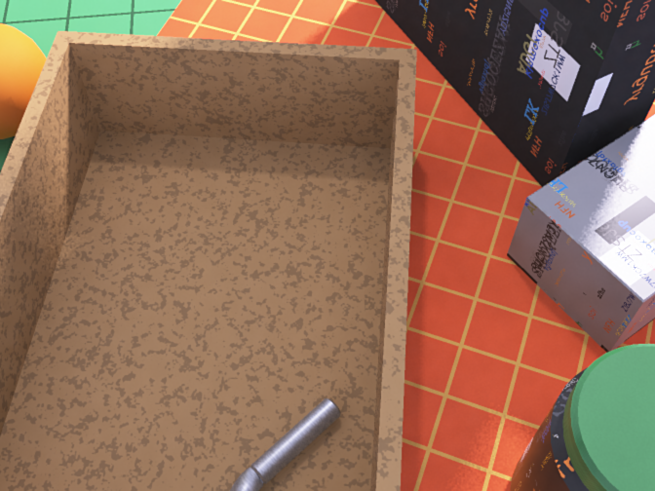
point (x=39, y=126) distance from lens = 0.399 metres
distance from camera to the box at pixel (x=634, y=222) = 0.386 metres
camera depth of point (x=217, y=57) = 0.430 metres
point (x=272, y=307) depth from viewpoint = 0.419 metres
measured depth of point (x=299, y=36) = 0.540 metres
